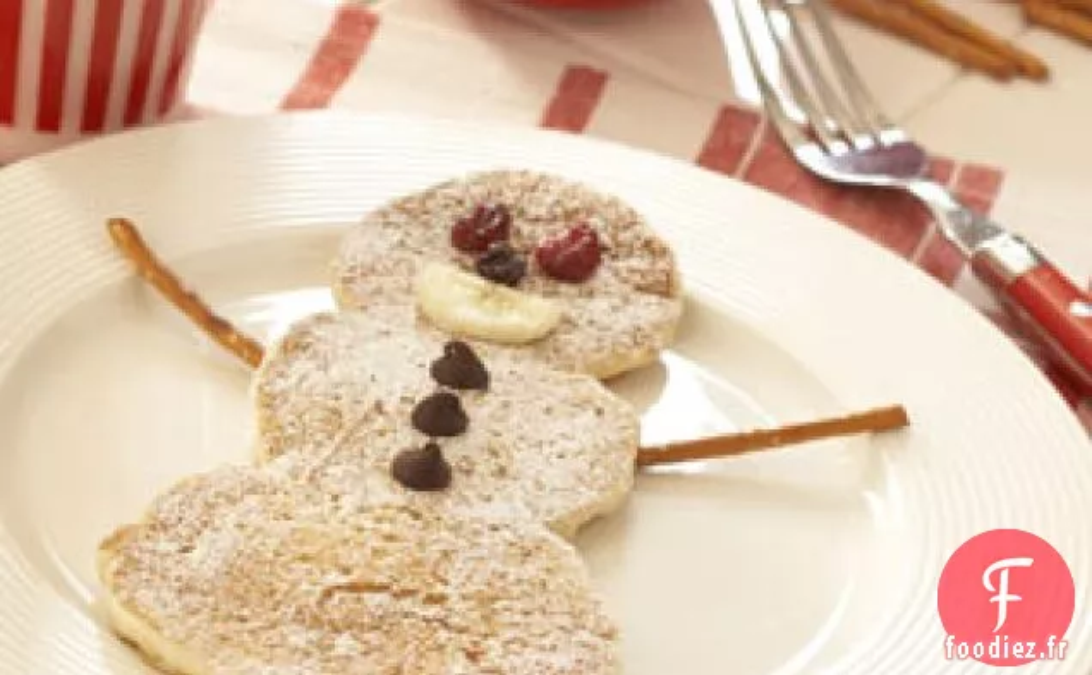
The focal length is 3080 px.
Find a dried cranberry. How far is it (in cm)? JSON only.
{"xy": [570, 255], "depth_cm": 68.6}
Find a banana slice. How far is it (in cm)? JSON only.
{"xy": [483, 306], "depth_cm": 67.0}
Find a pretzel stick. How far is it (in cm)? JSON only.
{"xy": [775, 437], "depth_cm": 65.7}
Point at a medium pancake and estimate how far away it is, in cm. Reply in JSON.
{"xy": [498, 447], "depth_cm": 63.5}
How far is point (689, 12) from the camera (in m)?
0.835
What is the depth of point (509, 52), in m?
0.807
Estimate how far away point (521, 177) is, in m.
0.711
